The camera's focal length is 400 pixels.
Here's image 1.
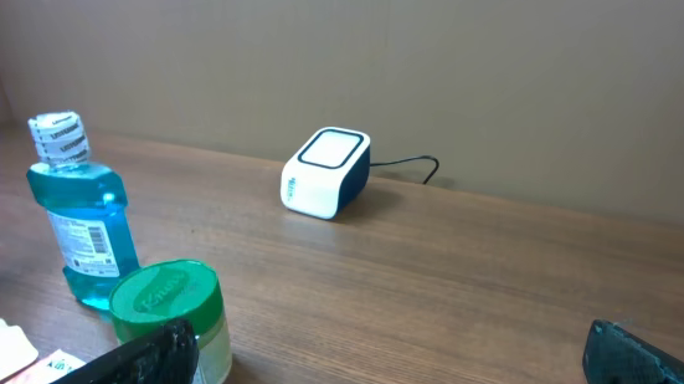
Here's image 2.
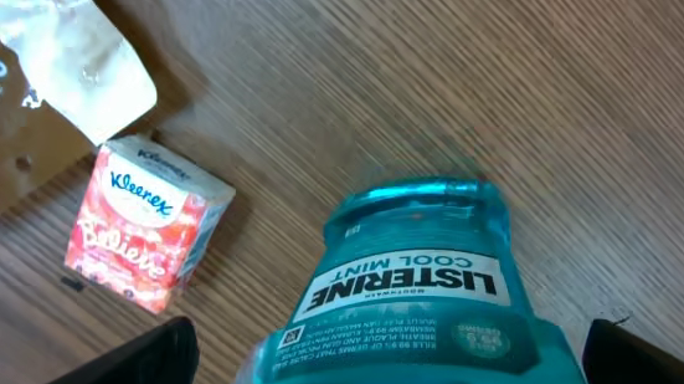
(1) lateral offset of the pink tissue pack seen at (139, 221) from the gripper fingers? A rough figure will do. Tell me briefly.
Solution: 112 mm to the left, approximately.
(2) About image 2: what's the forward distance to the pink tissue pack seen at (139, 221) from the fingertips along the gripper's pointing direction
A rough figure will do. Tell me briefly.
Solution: Close to 83 mm.
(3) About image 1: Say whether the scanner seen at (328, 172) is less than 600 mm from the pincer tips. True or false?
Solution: true
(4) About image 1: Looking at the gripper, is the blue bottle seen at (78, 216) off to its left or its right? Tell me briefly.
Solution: Hmm, left.
